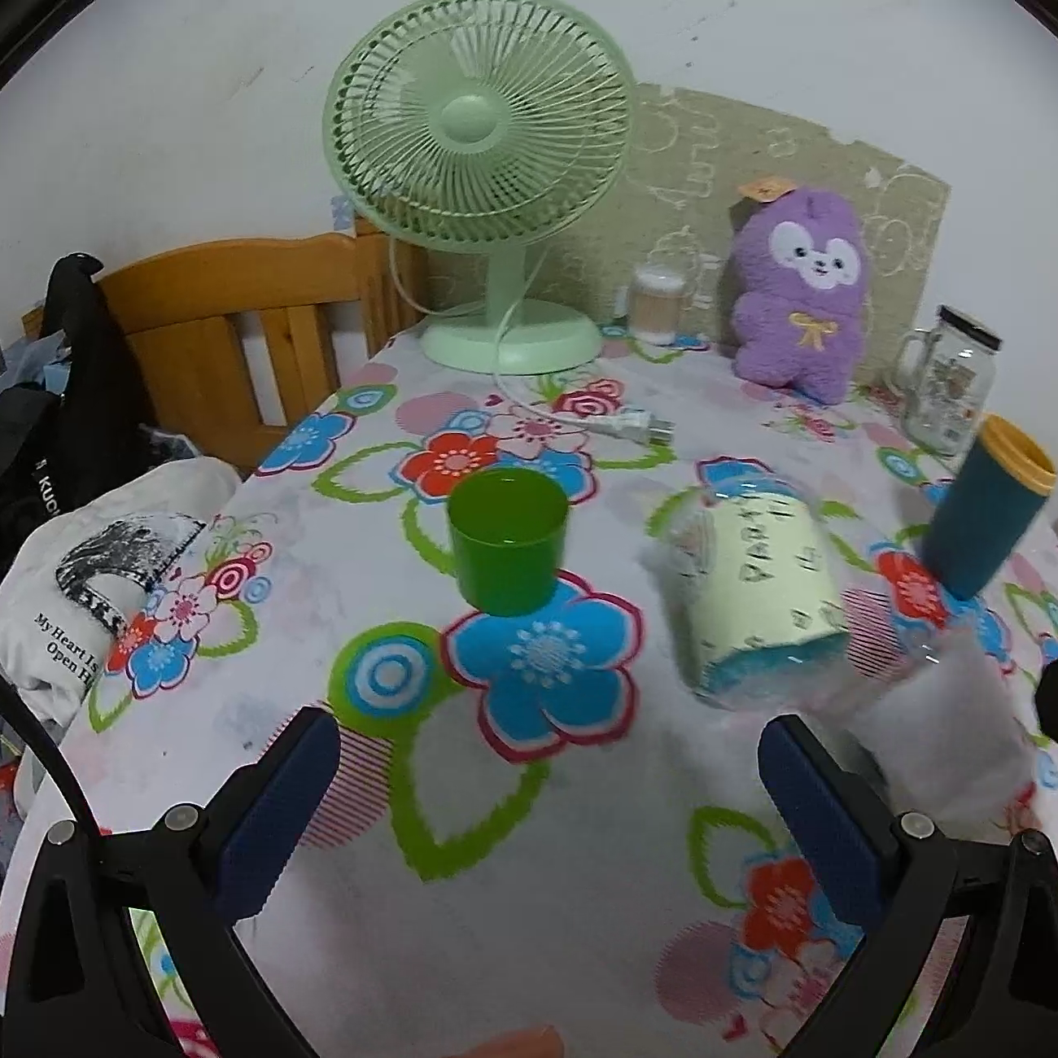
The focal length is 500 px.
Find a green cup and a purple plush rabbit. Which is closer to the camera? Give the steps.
Green cup: pixel (508, 516), depth ≈ 23.2 cm
Purple plush rabbit: pixel (802, 262), depth ≈ 34.7 cm
Compare the depths: 23.2 < 34.7
Closer: green cup
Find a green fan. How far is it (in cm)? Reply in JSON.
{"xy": [490, 152], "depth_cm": 23.7}
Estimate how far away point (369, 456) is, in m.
0.31
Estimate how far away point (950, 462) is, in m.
0.37
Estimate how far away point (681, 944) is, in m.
0.13
